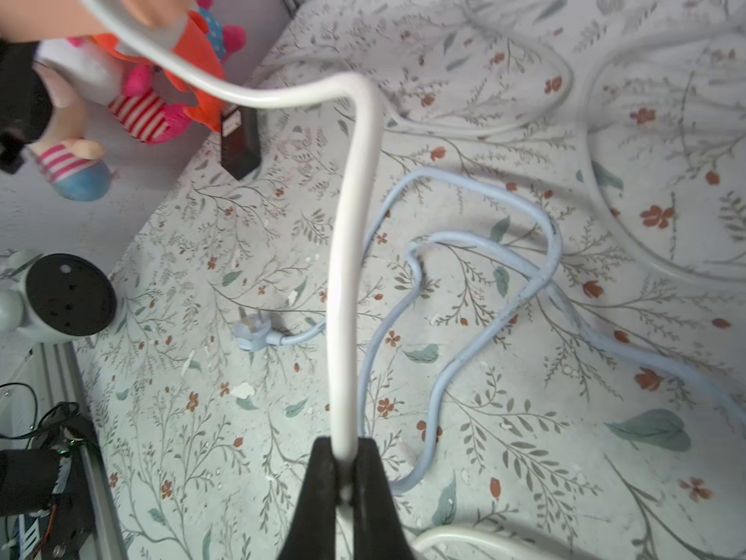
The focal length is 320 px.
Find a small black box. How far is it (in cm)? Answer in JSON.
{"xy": [240, 152], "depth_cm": 43.9}
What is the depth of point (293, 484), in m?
0.258
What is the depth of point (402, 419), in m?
0.237
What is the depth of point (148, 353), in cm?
41.7
